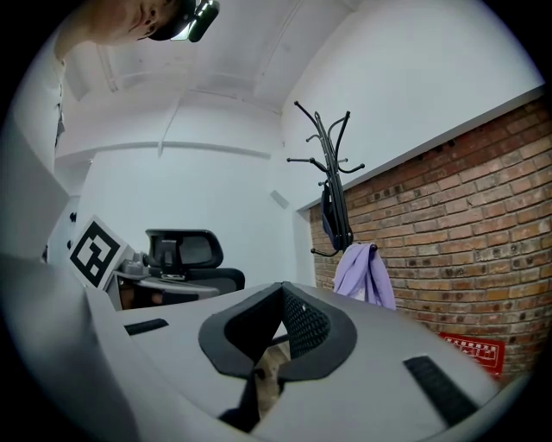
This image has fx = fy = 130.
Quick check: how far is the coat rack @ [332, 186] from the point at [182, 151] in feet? 5.0 feet.
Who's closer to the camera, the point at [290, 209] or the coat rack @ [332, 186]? The coat rack @ [332, 186].
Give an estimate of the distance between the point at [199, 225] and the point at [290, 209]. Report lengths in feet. 2.9 feet.
